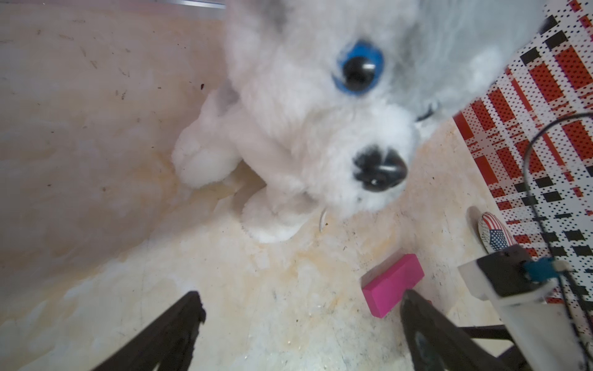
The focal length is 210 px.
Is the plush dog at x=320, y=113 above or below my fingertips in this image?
above
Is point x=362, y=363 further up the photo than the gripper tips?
no
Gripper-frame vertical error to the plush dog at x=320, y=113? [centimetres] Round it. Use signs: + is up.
8
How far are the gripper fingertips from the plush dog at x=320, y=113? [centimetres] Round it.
8
